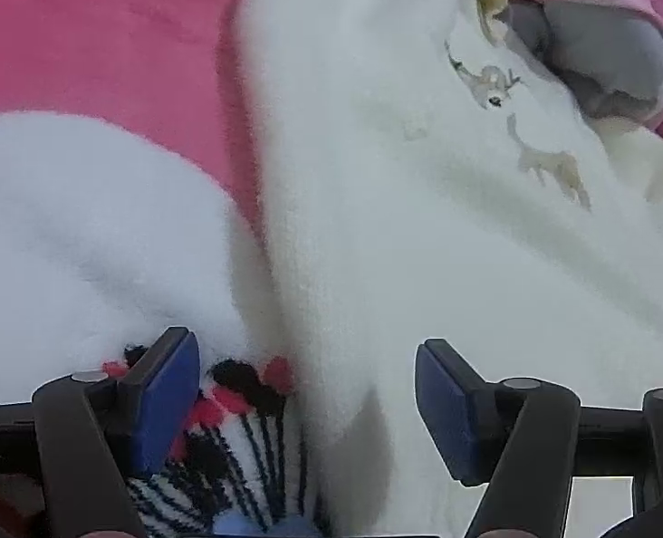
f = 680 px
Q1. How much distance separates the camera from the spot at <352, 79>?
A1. 28cm

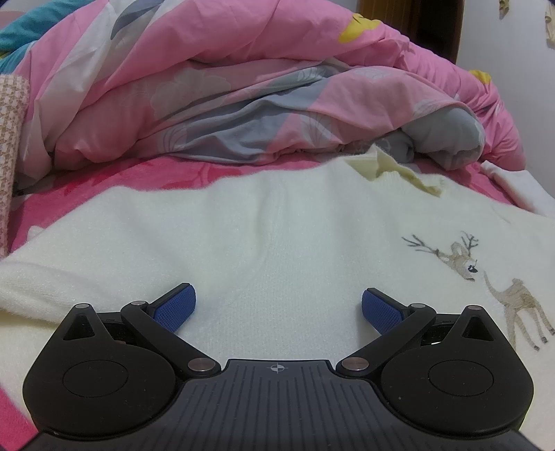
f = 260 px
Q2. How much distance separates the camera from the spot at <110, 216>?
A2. 17cm

